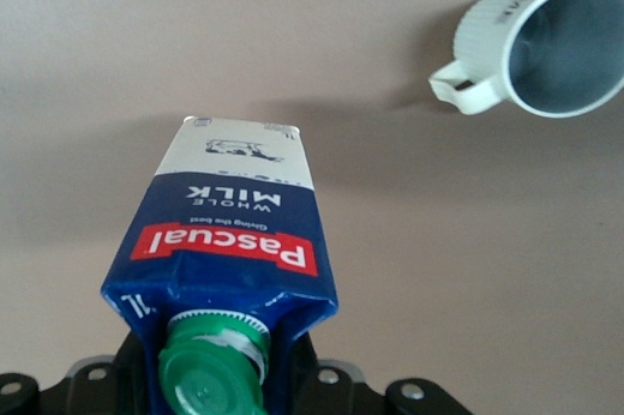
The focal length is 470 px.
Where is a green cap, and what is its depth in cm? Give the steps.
Pixel: (214, 395)
Opposite edges: (160, 384), (263, 381)
Span in pixels = √((263 − 160)² + (384 − 381)²) = 103 px
Real span ≈ 2.8 cm
Depth = focal length × real span / span in pixels = 470 × 2.8 / 103 = 12.8 cm
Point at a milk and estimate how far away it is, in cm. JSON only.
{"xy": [229, 233], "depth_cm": 15.6}
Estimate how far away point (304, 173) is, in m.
0.212
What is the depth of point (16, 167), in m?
0.434
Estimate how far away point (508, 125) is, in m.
0.397
